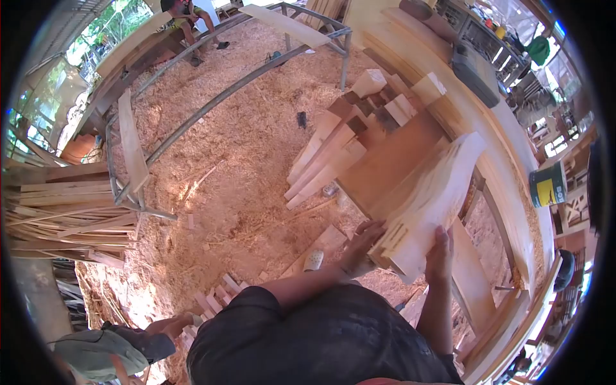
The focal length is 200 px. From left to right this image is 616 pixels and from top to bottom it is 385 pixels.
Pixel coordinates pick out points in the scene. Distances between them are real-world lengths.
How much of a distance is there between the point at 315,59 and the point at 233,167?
1.548m

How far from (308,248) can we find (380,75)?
4.006 feet

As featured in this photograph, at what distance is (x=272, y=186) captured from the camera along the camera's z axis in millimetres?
1558

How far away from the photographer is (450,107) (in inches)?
19.72

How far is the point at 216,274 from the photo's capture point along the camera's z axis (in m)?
1.327

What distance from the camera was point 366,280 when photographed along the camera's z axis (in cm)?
132.7

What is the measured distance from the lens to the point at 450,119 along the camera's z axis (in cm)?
52.6

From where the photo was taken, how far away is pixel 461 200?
33.6cm

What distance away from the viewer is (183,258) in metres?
1.362

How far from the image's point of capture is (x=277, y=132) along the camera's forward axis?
1.639 meters

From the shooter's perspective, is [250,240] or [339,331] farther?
[250,240]

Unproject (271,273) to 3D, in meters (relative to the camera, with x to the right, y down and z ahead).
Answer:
(-0.258, 0.641, 1.343)

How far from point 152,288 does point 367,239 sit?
1991 mm

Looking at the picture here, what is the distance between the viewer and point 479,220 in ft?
4.781

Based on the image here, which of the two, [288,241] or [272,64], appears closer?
[272,64]

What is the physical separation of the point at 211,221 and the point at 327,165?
3.979 ft

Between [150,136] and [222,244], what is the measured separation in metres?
1.478

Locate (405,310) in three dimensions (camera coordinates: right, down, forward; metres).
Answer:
(0.834, 1.039, 1.249)

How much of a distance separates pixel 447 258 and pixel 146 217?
217.6 cm

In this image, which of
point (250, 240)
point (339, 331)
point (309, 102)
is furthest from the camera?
point (309, 102)

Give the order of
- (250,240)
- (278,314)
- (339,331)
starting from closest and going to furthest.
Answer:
(339,331)
(278,314)
(250,240)

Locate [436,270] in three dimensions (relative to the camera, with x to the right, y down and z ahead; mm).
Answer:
(263, 169, 306)

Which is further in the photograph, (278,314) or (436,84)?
(436,84)
